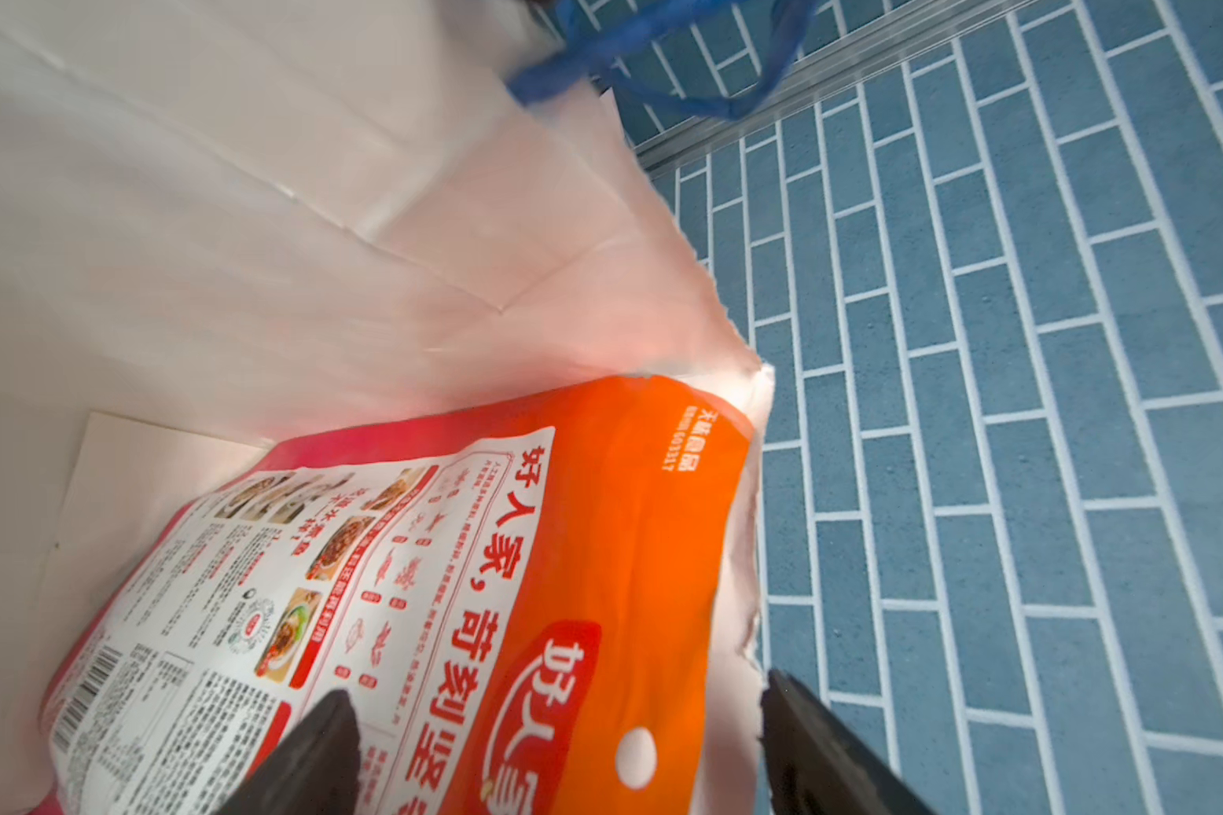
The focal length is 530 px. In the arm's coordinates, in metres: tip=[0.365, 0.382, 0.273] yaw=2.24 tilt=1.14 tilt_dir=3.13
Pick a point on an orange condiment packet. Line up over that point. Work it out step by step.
Orange condiment packet: pixel (523, 567)
Going straight down, the gripper lands at: (553, 705)
Error right in the image ≈ 0.005 m (as if seen from straight overhead; perspective puts the point's pixel left of the landing spot)
Error up in the image ≈ 0.022 m
Image right, in the arm's axes = (cos(yaw), sin(yaw)) = (cos(2.24), sin(2.24)) = (-0.620, 0.784)
Image up, in the arm's axes = (-sin(yaw), cos(yaw)) = (-0.784, -0.620)
Move = error right × image right + error up × image up = 0.005 × (-0.620, 0.784) + 0.022 × (-0.784, -0.620) = (-0.020, -0.010) m
Goal = tip + move = (0.365, 0.382) + (-0.020, -0.010) = (0.345, 0.372) m
Length of the move = √((-0.020)² + (-0.010)²) = 0.022 m
Lined up already (within 0.02 m)? 0.022 ≥ 0.02, so no
